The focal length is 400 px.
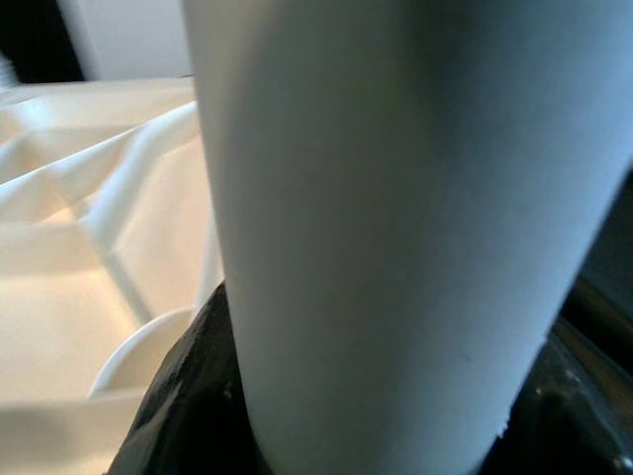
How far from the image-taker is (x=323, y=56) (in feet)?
0.144

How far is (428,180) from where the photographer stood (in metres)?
0.047

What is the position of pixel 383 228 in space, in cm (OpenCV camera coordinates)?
(0.8, -0.1, 5.0)

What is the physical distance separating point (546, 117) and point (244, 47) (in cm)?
3.5

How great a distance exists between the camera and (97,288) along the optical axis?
0.190m

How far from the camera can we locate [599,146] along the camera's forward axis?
0.047m

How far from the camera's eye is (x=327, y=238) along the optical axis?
52 millimetres

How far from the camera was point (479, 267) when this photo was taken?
5.2cm

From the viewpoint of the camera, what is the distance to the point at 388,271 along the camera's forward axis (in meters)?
0.052

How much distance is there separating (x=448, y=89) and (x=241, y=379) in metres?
0.049

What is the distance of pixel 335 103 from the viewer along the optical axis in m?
0.045

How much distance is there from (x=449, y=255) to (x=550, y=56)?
24 millimetres

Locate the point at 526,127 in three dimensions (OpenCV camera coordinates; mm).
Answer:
(23, -12, 44)

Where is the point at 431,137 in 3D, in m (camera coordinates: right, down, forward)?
(0.013, -0.011, 0.044)

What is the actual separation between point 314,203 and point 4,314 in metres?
0.192

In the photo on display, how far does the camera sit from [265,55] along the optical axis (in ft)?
0.151
